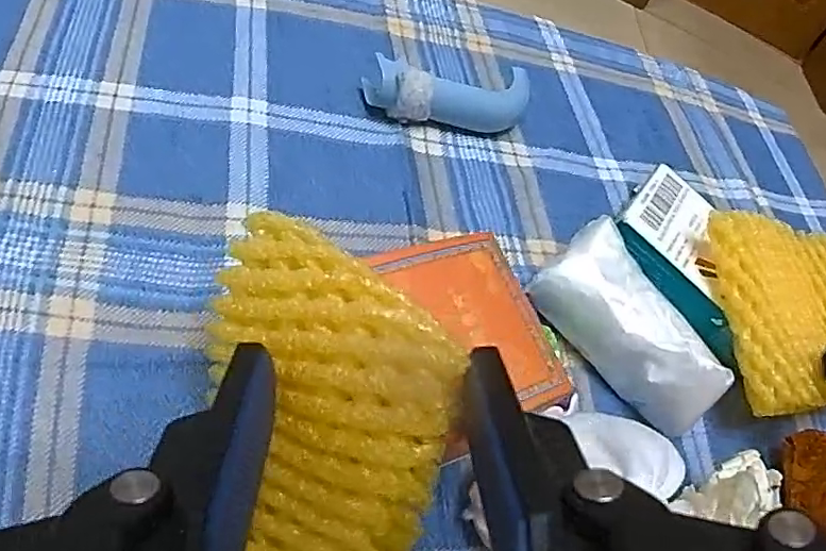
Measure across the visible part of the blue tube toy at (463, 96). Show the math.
True span ≈ 6.6 cm
Opposite edges: (360, 86), (526, 103)
Apparent span = √((526 − 360)² + (103 − 86)²) = 167 px
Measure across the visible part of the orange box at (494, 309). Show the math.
True span ≈ 4.6 cm
Opposite edges: (421, 242), (572, 381)
Apparent span = √((572 − 421)² + (381 − 242)²) = 205 px
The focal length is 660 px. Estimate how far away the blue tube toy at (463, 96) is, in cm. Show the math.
Distance = focal length × true span ÷ apparent span = 660 × 6.6 ÷ 167 = 26.1 cm
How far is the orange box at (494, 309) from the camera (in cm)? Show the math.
Distance = focal length × true span ÷ apparent span = 660 × 4.6 ÷ 205 = 14.8 cm
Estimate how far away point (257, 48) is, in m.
0.246
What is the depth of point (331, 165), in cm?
22.0
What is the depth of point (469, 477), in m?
0.166
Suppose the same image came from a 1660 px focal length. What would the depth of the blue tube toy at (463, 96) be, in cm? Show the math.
Distance = focal length × true span ÷ apparent span = 1660 × 6.6 ÷ 167 = 65.6 cm
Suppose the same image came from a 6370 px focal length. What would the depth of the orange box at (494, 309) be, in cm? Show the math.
Distance = focal length × true span ÷ apparent span = 6370 × 4.6 ÷ 205 = 142.9 cm
